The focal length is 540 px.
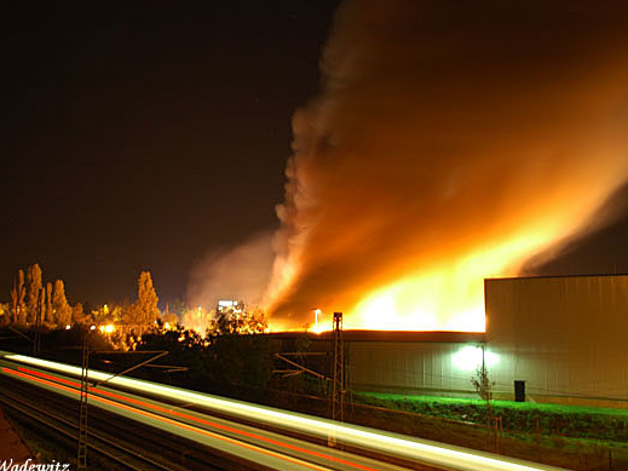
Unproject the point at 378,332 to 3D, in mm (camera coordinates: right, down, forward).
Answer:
(5489, 8302, 45813)

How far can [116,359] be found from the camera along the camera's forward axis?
170 feet

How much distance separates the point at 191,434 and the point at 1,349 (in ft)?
141

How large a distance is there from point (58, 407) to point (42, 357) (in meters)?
21.8

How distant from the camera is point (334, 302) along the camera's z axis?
2666 inches

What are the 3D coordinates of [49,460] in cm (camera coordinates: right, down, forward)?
(-877, 746, 1772)

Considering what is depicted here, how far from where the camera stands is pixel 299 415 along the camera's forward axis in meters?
18.0

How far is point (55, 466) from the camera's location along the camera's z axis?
54.1 ft

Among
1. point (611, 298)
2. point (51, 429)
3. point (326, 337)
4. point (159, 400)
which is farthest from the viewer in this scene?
point (326, 337)

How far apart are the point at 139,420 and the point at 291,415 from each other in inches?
385

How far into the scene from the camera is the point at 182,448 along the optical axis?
1956cm

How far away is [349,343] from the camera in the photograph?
4446 centimetres

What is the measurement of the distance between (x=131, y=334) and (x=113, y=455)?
150ft

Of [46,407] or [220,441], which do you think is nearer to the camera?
[220,441]

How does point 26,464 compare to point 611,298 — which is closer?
point 26,464

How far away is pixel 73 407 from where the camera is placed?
28084mm

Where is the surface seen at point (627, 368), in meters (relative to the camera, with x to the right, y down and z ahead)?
(19.72, 8.39, 33.77)

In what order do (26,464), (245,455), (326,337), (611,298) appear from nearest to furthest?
(26,464) → (245,455) → (611,298) → (326,337)

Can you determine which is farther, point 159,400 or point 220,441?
point 159,400

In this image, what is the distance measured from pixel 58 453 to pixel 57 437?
2.56m

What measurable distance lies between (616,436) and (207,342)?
2779 cm

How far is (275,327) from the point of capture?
71.3 m

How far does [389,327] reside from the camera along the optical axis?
5698cm
